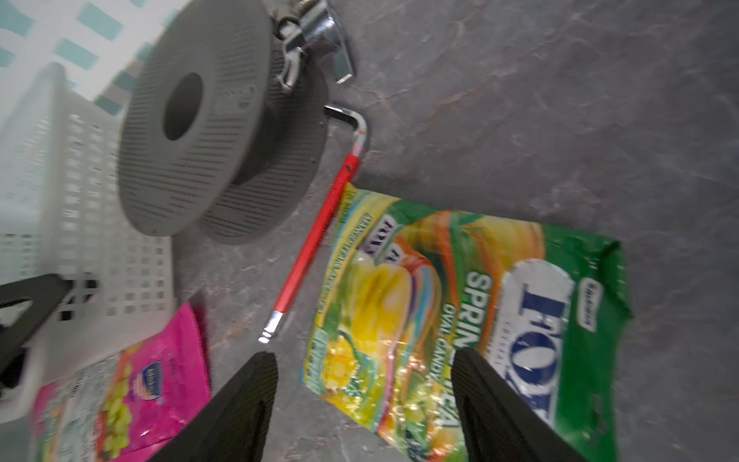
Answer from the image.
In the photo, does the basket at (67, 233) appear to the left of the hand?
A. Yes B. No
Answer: A
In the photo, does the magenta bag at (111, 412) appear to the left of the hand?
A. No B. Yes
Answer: B
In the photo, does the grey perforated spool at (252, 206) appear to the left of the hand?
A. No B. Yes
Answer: B
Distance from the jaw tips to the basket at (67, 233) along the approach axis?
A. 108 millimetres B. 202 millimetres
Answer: A
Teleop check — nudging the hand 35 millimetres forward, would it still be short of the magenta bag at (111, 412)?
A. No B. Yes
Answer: B
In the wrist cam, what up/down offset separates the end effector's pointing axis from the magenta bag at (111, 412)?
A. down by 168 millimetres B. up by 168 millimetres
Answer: A
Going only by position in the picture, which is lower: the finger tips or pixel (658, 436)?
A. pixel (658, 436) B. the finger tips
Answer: A
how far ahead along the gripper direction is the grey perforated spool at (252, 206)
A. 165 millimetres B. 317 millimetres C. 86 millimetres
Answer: A
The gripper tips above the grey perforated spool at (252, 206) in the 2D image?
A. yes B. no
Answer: B
